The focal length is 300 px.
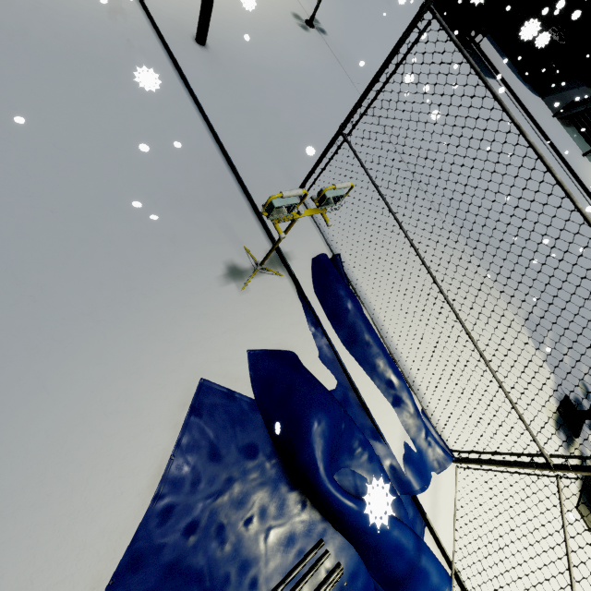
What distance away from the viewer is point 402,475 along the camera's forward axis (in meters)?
4.22

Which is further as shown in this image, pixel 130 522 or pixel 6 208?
pixel 6 208

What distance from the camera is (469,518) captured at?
4441mm

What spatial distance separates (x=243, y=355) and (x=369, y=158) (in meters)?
5.77

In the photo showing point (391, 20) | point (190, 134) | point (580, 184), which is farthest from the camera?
point (580, 184)

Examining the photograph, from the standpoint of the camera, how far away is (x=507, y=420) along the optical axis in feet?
18.7

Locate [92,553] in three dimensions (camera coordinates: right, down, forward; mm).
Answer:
(-1817, 2313, 2648)

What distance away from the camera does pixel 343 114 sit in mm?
7359

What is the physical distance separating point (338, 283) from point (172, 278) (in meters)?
2.47

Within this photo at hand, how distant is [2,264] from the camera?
10.4ft

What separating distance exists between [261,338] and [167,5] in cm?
695

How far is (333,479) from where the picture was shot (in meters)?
3.38

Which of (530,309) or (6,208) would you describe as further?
(530,309)

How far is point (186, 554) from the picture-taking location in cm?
291

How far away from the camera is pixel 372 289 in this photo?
5.40m

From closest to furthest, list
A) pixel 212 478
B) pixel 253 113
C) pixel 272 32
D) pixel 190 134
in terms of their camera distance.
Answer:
pixel 212 478, pixel 190 134, pixel 253 113, pixel 272 32

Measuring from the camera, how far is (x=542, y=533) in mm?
5000

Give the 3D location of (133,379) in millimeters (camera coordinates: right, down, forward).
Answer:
(-1810, 934, 3301)

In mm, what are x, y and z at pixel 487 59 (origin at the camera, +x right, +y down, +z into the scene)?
(11571, -14247, 17844)

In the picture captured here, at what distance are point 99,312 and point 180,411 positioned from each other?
1.47 meters

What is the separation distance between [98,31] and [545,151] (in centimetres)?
2079

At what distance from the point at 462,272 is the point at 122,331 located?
705 cm

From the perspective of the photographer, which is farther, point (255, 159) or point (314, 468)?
point (255, 159)
